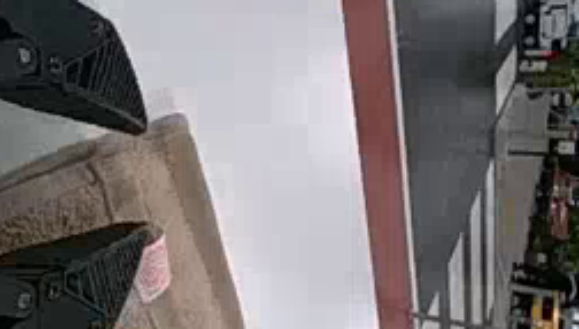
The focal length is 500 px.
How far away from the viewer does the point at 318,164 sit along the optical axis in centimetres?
37.3

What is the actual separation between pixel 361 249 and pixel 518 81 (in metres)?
8.380

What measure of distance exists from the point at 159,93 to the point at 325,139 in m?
0.170

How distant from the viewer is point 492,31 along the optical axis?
573.3 centimetres

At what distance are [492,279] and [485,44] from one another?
3.246 meters

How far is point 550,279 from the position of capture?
758.0 cm

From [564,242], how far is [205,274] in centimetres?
1123.6

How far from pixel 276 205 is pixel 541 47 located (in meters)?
9.332

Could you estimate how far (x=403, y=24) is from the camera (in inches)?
118.52

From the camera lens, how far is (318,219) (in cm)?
37.9

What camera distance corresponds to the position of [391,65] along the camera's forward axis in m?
2.872

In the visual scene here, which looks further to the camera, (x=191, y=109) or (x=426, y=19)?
(x=426, y=19)

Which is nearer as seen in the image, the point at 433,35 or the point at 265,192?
the point at 265,192

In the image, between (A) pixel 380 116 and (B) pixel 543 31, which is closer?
(A) pixel 380 116

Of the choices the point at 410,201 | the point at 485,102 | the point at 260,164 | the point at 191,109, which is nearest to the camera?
the point at 191,109

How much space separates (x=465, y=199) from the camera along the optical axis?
487.7 cm

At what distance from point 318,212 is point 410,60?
2.938m

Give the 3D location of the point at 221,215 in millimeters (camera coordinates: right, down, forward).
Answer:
(-37, 28, 280)

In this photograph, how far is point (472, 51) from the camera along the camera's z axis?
4.779 m

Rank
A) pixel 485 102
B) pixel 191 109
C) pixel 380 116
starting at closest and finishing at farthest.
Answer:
pixel 191 109
pixel 380 116
pixel 485 102

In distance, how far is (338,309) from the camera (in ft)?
1.388

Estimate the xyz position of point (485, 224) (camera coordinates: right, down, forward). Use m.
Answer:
(2.418, 0.737, 5.965)

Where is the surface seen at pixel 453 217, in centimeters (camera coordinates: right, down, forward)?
(150.1, 48.4, 444.9)
